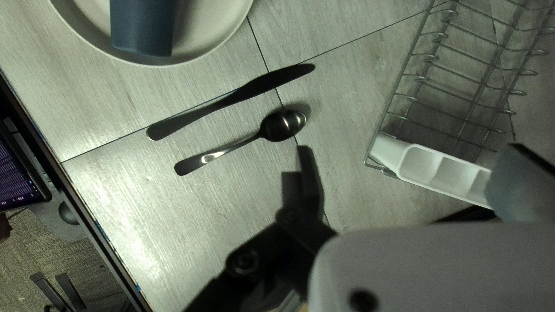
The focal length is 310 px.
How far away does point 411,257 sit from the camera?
0.247ft

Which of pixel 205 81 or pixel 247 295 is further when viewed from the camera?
pixel 205 81

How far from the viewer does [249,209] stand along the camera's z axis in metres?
0.46

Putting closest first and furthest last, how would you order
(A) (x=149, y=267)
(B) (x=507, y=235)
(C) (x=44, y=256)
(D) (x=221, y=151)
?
(B) (x=507, y=235) < (D) (x=221, y=151) < (A) (x=149, y=267) < (C) (x=44, y=256)

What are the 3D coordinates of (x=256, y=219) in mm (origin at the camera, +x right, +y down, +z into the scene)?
(-27, 97, 465)

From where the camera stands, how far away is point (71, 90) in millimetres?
393

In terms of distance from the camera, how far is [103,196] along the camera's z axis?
433 mm

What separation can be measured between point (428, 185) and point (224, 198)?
0.27 meters

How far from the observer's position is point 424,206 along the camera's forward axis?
48.7 cm

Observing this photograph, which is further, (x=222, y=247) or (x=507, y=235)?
(x=222, y=247)

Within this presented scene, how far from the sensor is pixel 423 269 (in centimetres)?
7.2

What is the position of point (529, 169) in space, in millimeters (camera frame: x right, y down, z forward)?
(104, 6, 127)

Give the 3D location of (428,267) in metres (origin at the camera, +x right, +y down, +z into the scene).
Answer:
(0.036, 0.026, 0.073)

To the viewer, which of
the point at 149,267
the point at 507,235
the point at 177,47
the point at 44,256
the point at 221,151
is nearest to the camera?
the point at 507,235

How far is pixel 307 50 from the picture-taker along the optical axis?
0.41 meters

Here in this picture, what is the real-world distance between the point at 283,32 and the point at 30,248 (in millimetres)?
1502

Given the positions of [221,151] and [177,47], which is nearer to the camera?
[177,47]

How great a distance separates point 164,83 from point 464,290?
0.40 metres

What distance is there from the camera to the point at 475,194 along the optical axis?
0.37 meters

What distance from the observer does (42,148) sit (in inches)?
16.09

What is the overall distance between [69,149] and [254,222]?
0.883 feet

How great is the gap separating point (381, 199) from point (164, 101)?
0.34 metres
